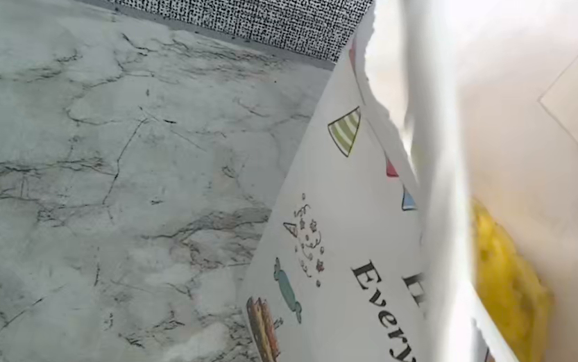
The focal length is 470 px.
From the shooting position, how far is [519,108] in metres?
0.21

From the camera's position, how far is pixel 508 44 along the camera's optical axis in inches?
7.59

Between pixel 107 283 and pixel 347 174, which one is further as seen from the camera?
pixel 107 283

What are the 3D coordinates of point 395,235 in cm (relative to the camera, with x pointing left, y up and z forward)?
(-4.1, -1.9, 17.3)

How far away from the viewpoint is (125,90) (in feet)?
1.40

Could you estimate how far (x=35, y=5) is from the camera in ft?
1.47

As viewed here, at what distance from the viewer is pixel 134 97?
0.42 m

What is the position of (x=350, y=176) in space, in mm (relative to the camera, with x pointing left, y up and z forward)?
(-26, 2, 193)

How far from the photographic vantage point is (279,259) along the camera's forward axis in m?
0.27

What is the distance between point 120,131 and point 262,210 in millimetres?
119

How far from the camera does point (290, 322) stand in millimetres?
264

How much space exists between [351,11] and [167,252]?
29.1cm

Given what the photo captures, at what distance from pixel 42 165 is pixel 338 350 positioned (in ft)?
0.83

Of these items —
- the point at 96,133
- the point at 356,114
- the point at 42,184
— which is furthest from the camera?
the point at 96,133

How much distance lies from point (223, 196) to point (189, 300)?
80 mm

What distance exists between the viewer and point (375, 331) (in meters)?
0.20

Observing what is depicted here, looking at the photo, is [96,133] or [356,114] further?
[96,133]

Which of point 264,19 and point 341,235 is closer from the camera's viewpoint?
point 341,235

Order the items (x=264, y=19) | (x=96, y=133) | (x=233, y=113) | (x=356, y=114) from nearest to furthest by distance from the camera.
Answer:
1. (x=356, y=114)
2. (x=96, y=133)
3. (x=233, y=113)
4. (x=264, y=19)

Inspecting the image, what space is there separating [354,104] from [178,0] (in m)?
0.37

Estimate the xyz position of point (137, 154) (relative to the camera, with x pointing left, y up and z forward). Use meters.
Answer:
(0.105, 0.020, 0.397)

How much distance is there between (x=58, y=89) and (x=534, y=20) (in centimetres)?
35.4

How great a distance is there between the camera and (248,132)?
0.43 meters
